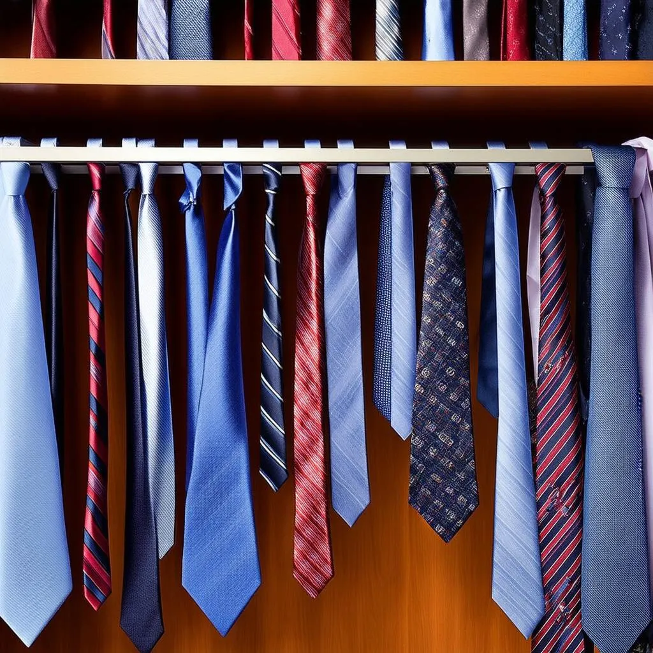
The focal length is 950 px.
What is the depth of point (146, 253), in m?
1.186
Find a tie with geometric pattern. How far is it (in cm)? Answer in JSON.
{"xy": [442, 378], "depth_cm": 118.5}
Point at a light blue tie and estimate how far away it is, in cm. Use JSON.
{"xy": [220, 450], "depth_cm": 117.3}
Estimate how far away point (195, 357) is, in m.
1.204
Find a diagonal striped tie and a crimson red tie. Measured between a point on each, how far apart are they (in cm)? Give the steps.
Diagonal striped tie: at (97, 403), depth ~ 119.2 cm
Crimson red tie: at (309, 405), depth ~ 120.1 cm
Gap across the image ~ 26.6 cm
Depth gap = 120.1 - 119.2 = 0.9 cm
Total distance = sqrt(gap across the image**2 + depth gap**2) = sqrt(26.6**2 + 0.9**2) = 26.6 cm
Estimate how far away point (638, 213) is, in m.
1.212
